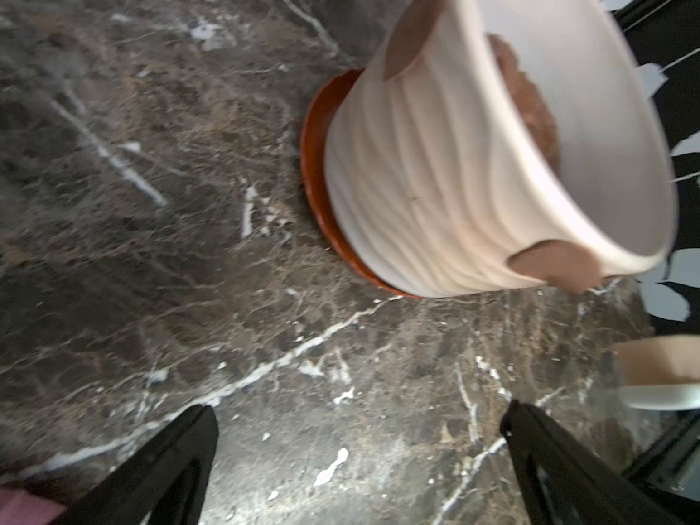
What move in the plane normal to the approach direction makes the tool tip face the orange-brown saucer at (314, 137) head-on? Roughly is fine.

left by 0.04 m; up by 0.05 m

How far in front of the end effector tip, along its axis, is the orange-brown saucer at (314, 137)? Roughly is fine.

approx. 0.21 m

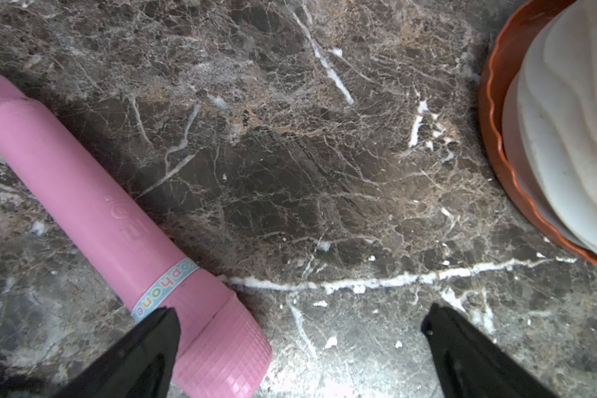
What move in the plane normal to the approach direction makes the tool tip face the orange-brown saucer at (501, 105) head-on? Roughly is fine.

right by 0.16 m; up by 0.04 m

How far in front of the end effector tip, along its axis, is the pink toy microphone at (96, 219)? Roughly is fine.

approx. 0.05 m

